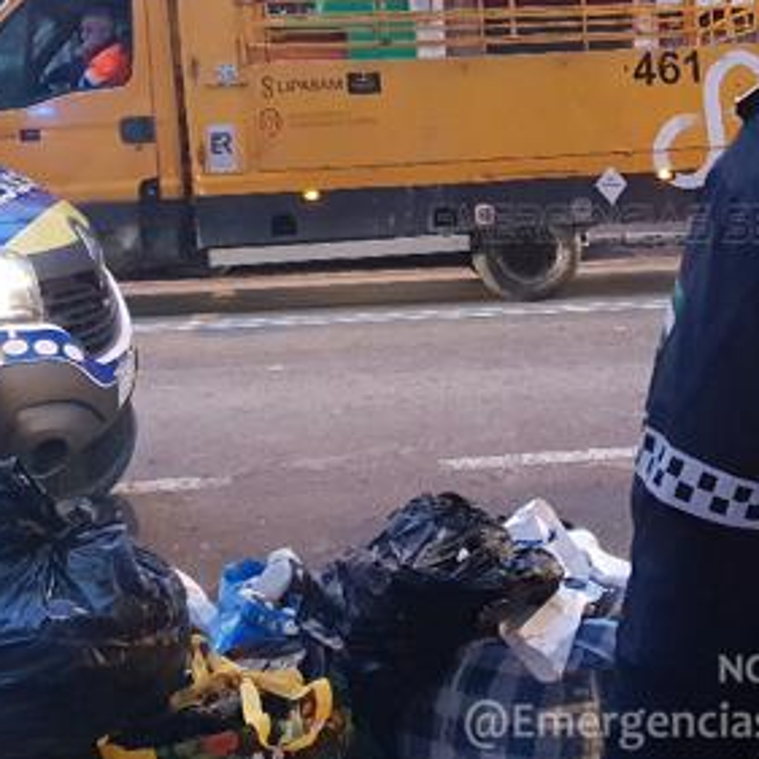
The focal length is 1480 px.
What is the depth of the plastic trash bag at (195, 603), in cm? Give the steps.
Edge pixels: (174, 569), (211, 640)
Real size ≈ 17.3 cm
Apparent size = √((211 - 174)² + (640 - 569)²) = 80 px
Depth = focal length × real size / apparent size = 1480 × 17.3 / 80 = 320.1 cm
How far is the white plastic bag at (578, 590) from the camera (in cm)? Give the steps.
Edge pixels: (543, 499), (543, 682)
Real size ≈ 36.0 cm
Apparent size = 682 - 499 = 183 px
Depth = focal length × real size / apparent size = 1480 × 36.0 / 183 = 291.1 cm
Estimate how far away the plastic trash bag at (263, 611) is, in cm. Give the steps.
Edge pixels: (275, 550), (275, 660)
Real size ≈ 23.1 cm
Apparent size = 660 - 550 = 110 px
Depth = focal length × real size / apparent size = 1480 × 23.1 / 110 = 310.8 cm
